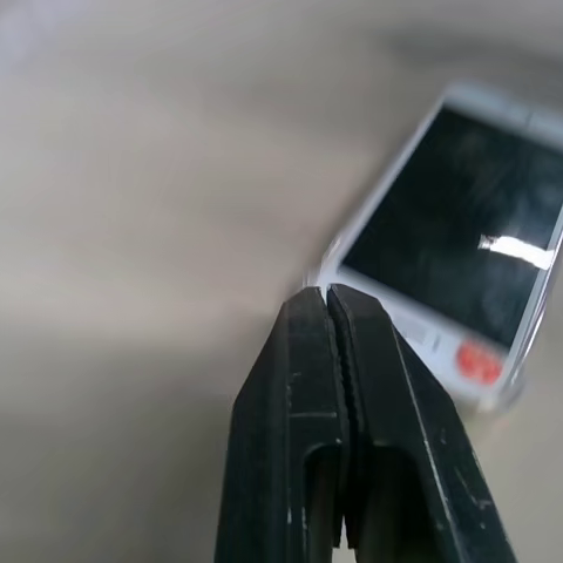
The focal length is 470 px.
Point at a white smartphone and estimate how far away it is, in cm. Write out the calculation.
Pixel: (454, 239)
Opposite edges: (392, 164), (550, 283)
Apparent span = sqrt((550 - 392)^2 + (283 - 164)^2) = 198 px
True span ≈ 6.3 cm
Distance = focal length * true span / apparent span = 470 * 6.3 / 198 = 15.0 cm
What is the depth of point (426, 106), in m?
0.183
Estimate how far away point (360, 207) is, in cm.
14.9
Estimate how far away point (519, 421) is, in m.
0.111
